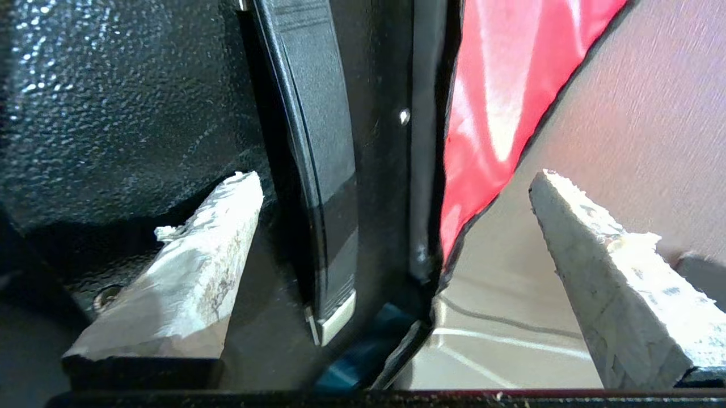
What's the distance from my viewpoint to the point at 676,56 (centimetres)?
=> Maybe 28.1 cm.
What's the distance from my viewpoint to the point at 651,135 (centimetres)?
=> Maybe 31.6 cm.
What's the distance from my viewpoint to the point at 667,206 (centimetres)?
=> Maybe 33.4 cm.
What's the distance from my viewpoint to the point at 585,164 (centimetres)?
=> Maybe 36.5 cm.
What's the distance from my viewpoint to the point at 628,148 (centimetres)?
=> Maybe 33.2 cm.
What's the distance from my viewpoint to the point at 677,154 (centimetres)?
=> Maybe 31.0 cm.
